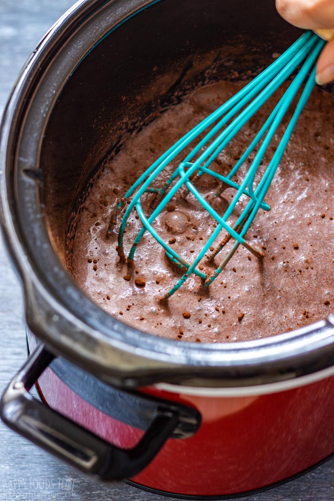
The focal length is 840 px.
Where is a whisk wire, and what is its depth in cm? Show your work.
Pixel: (214, 148)
Endpoints: (130, 260), (318, 37)
Size in pixels = √((318 − 130)² + (260 − 37)²) = 292 px
Physical size ≈ 14.0 cm
Depth = focal length × physical size ÷ size in pixels = 840 × 14.0 ÷ 292 = 40.3 cm
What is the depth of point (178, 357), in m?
0.32
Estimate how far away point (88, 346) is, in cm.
31.8
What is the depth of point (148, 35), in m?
0.44
